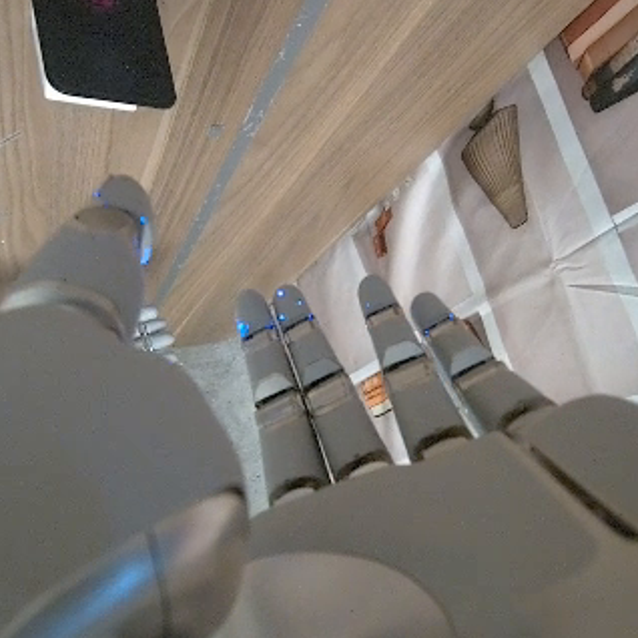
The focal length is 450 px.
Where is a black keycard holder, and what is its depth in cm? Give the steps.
Pixel: (103, 41)
Endpoints: (39, 47), (165, 47)
Apparent size = 165 - 39 = 126 px
Real size ≈ 6.4 cm
Distance = focal length · real size / apparent size = 450 · 6.4 / 126 = 22.9 cm
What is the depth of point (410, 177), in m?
0.604
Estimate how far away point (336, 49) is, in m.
0.369
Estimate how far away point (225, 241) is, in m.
0.616
